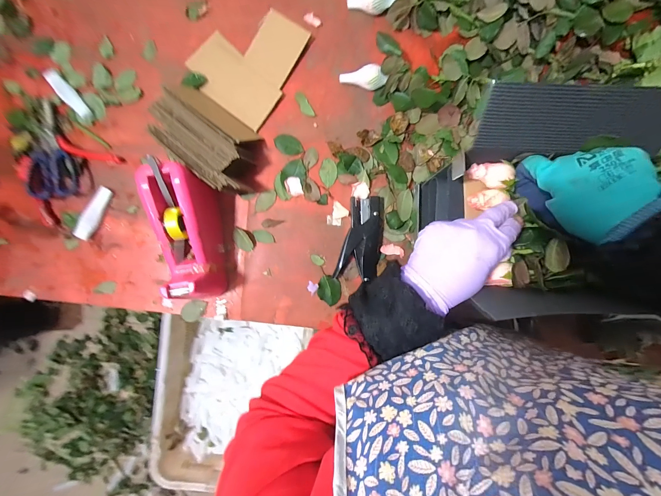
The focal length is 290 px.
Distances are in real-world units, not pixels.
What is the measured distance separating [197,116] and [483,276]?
1.417 ft

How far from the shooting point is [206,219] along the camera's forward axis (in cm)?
44.7

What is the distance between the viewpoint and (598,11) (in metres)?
0.461

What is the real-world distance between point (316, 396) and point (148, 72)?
0.568 metres

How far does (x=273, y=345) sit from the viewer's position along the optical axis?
1.093 meters

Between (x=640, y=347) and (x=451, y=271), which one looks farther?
(x=640, y=347)

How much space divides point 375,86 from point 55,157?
533mm

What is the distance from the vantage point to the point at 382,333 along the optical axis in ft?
0.918

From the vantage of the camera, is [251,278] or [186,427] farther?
[186,427]

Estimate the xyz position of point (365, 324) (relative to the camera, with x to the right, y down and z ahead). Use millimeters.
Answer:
(34, 76, 284)

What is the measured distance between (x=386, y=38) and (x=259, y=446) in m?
0.562

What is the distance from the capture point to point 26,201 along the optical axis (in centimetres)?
47.6

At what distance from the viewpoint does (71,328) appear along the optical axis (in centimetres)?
133.8

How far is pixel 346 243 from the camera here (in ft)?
1.563

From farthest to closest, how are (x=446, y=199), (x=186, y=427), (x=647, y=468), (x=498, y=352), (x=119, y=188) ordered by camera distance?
(x=186, y=427) > (x=119, y=188) > (x=446, y=199) > (x=498, y=352) > (x=647, y=468)

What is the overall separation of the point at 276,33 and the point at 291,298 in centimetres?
44.0

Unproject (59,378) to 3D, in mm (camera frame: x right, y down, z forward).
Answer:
(-1173, 563, 1248)

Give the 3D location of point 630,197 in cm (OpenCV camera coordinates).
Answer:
(27.3, -4.6, 26.2)

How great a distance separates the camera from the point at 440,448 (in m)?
0.175

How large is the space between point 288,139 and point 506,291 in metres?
0.398

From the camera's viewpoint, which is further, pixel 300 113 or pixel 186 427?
pixel 186 427

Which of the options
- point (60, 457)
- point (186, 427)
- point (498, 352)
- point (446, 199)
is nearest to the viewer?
point (498, 352)

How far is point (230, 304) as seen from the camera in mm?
500
